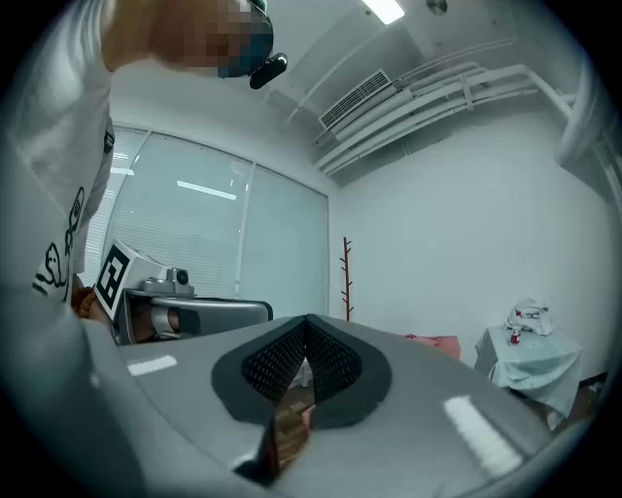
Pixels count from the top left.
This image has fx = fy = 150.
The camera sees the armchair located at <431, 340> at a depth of 0.65 meters.
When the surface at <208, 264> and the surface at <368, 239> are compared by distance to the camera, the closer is the surface at <208, 264>.
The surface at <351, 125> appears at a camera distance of 1.36 meters.
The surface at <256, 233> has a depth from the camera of 1.34 meters.
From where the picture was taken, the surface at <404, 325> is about 1.26 meters away.
